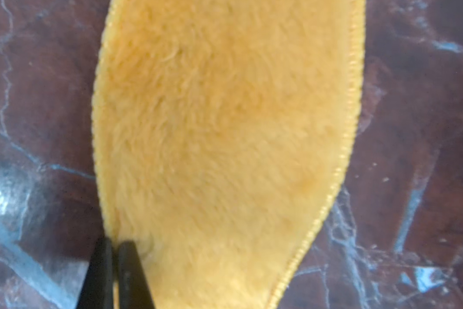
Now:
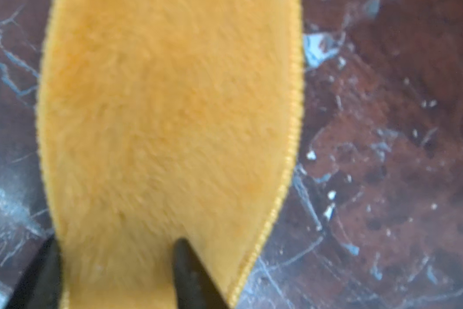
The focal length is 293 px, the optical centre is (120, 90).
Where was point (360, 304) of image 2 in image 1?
out of view
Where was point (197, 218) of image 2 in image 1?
moved
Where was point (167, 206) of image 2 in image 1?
moved
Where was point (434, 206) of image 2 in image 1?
out of view
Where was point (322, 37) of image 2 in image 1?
[433, 270]
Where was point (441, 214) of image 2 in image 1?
out of view
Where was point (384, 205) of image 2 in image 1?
out of view
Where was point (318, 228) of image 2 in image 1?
out of view
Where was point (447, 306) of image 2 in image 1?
out of view
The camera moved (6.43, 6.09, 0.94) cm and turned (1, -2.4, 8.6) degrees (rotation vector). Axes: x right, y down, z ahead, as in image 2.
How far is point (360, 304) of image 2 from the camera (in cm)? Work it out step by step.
In image 1: out of view, so can't triangulate
Estimated depth ~ 10.5 cm
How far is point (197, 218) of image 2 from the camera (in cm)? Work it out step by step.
In image 1: it moved, so can't triangulate
Estimated depth ~ 8.7 cm
